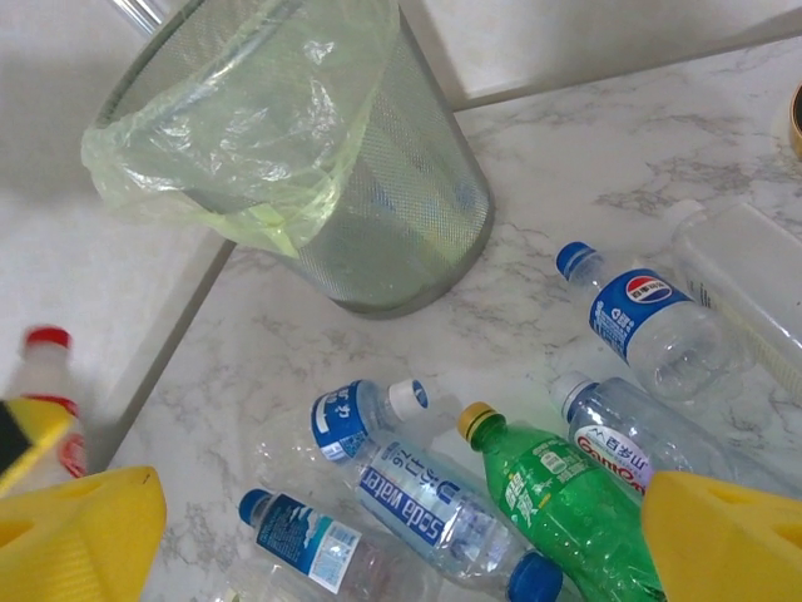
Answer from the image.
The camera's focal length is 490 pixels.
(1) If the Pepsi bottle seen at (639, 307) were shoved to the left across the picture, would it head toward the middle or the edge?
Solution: the middle
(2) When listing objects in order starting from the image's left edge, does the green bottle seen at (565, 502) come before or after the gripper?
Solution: after
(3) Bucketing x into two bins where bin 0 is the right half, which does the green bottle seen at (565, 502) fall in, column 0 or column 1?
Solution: column 0
